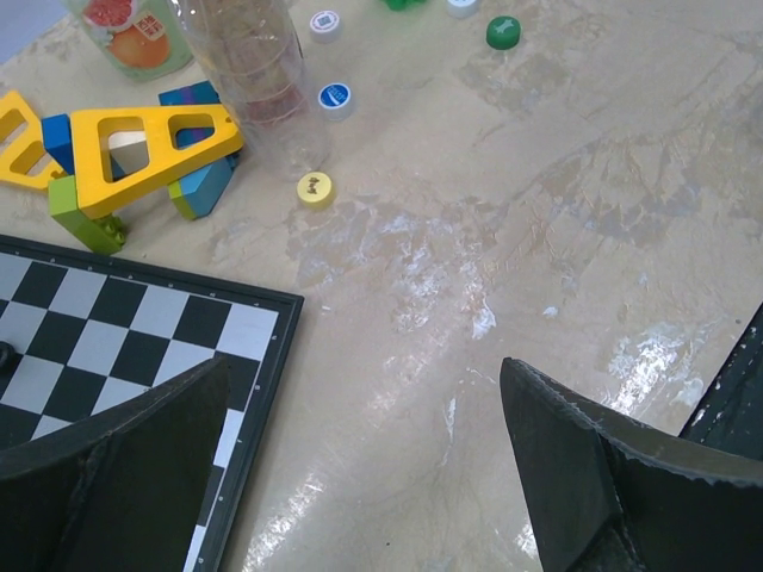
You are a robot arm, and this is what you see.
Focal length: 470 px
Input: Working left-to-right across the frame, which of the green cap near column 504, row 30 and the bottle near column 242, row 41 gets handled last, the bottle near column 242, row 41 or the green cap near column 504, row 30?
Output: The green cap.
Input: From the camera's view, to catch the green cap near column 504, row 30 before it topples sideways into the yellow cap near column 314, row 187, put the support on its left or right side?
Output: Left.
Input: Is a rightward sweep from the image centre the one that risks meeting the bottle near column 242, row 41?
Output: No.
